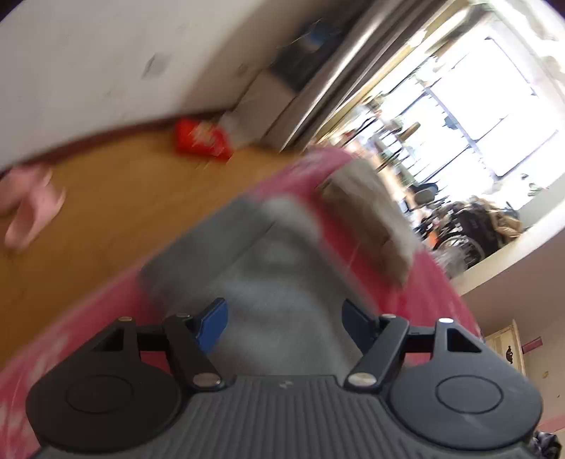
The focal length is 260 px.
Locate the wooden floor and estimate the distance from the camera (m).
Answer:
[105,219], 0.656 m

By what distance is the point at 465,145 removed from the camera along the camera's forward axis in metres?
2.270

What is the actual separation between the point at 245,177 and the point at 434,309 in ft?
3.023

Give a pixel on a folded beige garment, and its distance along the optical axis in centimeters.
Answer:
(367, 211), 41.9 centimeters

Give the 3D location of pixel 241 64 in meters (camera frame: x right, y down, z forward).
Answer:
(-0.204, -0.828, 1.016)

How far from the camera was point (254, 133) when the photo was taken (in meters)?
1.325

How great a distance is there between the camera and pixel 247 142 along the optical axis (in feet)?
4.263

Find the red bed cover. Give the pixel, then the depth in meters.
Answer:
(434, 282), 0.606 meters

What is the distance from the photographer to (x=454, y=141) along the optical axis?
7.593 ft

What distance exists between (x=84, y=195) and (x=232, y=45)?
0.823m

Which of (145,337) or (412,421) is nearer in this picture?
(412,421)

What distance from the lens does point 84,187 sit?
0.647 metres

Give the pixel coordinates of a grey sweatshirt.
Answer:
[268, 275]

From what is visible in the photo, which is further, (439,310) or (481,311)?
(481,311)

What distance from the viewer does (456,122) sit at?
2217 millimetres

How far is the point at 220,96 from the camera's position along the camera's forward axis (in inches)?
45.29

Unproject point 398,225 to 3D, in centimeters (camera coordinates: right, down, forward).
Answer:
(23.1, -3.2, 49.7)

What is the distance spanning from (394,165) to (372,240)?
2842mm

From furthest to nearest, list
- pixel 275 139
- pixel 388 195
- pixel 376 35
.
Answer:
pixel 275 139 → pixel 376 35 → pixel 388 195

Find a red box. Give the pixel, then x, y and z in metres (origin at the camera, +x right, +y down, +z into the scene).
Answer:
(201, 141), at (-0.352, -0.419, 1.007)

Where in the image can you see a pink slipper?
(31,204)

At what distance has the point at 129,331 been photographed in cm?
7.9

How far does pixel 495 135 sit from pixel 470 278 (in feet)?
5.803
